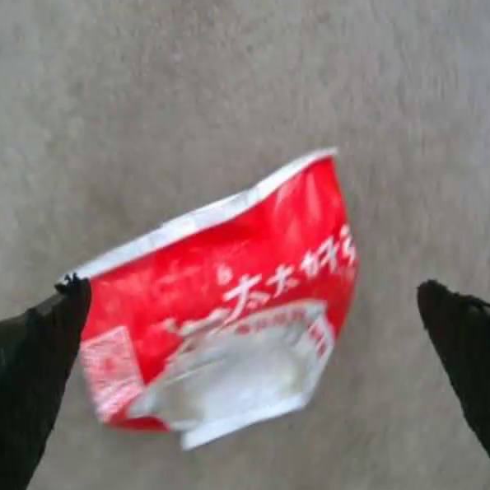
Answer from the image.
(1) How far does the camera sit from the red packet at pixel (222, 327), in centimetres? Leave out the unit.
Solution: 20.9
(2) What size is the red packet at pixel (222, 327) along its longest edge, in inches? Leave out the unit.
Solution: 6.0
